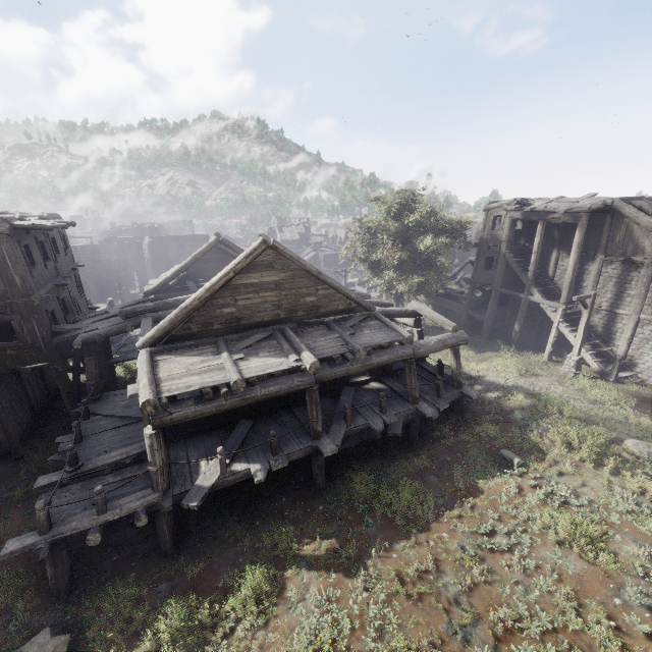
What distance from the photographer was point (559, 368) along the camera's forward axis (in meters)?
19.0

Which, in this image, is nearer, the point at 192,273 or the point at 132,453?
the point at 132,453

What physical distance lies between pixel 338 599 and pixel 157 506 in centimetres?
498

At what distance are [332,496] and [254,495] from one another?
2700 mm

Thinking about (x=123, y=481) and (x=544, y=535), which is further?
(x=123, y=481)

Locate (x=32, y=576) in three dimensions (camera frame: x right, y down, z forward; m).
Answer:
(-7.60, 6.47, 8.43)

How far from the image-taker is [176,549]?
9.11 metres

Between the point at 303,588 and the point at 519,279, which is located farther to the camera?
the point at 519,279

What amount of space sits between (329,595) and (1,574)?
25.8 ft

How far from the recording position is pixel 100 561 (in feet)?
28.7

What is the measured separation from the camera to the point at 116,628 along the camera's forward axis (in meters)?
7.21

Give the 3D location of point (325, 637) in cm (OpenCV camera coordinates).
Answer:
(-1, 640, 670)

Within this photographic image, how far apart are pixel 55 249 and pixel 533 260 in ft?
90.6

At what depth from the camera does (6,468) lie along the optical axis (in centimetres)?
1248

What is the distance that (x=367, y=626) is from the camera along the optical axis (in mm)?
6797

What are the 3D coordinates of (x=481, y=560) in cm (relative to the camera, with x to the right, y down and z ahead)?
(377, 570, 791)

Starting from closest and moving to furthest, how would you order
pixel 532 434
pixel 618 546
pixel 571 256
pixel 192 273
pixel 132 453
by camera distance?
pixel 618 546 < pixel 132 453 < pixel 532 434 < pixel 571 256 < pixel 192 273

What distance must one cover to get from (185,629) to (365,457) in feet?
23.0

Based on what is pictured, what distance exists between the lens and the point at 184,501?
837 cm

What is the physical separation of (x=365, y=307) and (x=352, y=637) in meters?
9.82

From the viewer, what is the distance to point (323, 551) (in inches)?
340

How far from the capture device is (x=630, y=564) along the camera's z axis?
23.2ft

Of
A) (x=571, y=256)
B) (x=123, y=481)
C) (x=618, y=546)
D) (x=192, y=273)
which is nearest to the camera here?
(x=618, y=546)
